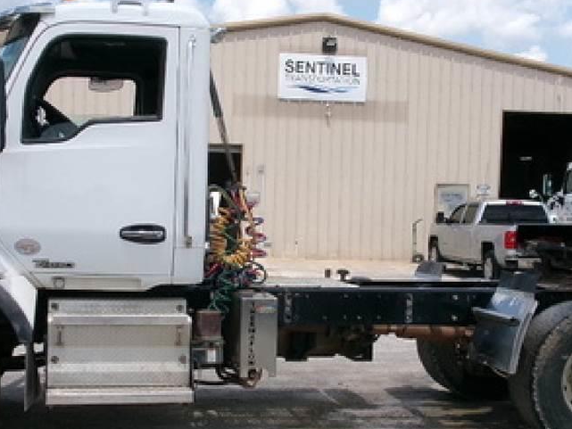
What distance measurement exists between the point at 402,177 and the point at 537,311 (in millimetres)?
19113

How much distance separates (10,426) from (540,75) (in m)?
22.0

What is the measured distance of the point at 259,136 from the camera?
2486cm

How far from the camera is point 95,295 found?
5966 mm

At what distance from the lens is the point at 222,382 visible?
6551mm

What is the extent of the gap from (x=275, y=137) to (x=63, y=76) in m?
18.5

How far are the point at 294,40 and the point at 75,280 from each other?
64.0 feet

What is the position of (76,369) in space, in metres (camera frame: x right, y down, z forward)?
(-1.27, 0.94, 5.70)

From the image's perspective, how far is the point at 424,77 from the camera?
83.7ft

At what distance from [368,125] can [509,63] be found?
4339mm

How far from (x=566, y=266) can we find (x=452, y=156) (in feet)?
62.6

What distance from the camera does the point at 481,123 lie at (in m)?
25.9

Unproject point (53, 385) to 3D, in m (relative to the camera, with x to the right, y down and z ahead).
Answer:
(-1.40, 1.03, 5.65)

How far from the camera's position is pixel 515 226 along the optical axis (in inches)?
735

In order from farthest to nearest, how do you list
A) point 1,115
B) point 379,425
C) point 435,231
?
point 435,231
point 379,425
point 1,115

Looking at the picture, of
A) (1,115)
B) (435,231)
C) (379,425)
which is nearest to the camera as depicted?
(1,115)

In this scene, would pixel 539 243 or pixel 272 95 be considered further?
pixel 272 95

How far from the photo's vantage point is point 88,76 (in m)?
6.65

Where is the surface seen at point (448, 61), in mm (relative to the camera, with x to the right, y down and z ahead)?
(4378, -4104, 25625)

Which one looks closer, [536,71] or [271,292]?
[271,292]

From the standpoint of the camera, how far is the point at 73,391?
223 inches

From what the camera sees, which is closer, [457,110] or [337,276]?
[337,276]

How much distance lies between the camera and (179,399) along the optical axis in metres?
5.76
